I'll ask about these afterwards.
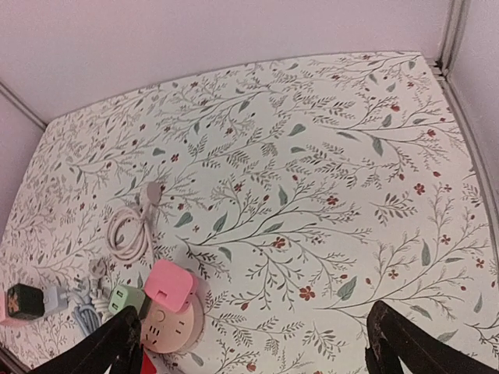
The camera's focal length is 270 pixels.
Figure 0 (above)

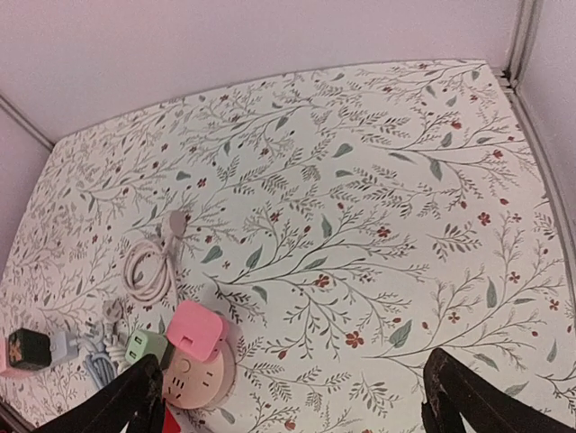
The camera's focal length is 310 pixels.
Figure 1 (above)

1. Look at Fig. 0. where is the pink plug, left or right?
Left
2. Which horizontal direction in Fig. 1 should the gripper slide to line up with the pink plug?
Left
